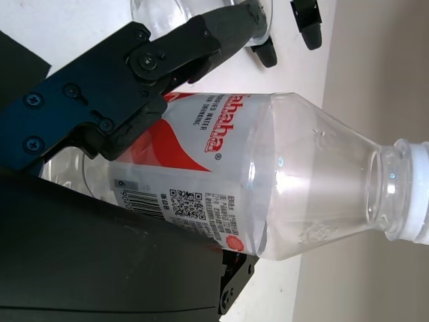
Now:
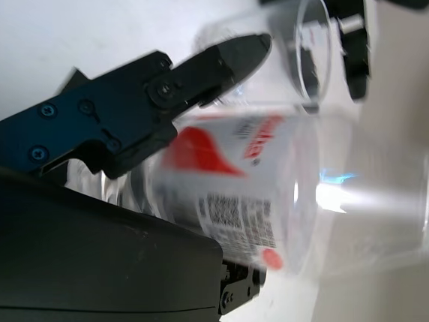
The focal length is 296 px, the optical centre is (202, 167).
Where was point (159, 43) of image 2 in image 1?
[86, 11]
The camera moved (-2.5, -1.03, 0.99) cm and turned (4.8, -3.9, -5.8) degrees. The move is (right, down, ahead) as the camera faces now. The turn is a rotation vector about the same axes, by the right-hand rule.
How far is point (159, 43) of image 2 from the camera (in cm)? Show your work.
Match in image 1: (86, 11)
Lens distortion: small
Without the rotation = (86, 11) rotated by (-4.8, 3.9, 5.8) degrees = (127, 35)
Parallax in x = 127 - 159 = -32 px
Pixels from centre = 127 - 202 = -75 px
Depth = (focal length * move right - pixels from centre * move ahead) / parallax = (296 * (-2.5) - (-75) * 0.99) / (-32) = (-740 - (-74.25)) / (-32) = -665.75 / (-32) = 20.8 cm
